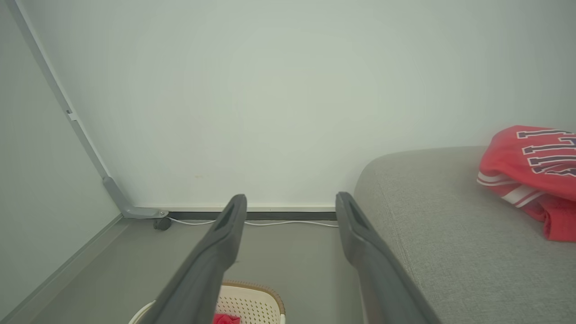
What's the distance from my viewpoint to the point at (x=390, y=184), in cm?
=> Somewhere near 42.9 cm.
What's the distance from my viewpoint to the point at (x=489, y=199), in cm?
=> Somewhere near 31.5 cm.
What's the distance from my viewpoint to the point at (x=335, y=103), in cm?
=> Somewhere near 63.8 cm.
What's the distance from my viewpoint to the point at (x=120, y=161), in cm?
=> Somewhere near 86.8 cm.
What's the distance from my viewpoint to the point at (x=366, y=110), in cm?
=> Somewhere near 63.6 cm.
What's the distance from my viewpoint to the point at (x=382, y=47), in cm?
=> Somewhere near 54.7 cm.
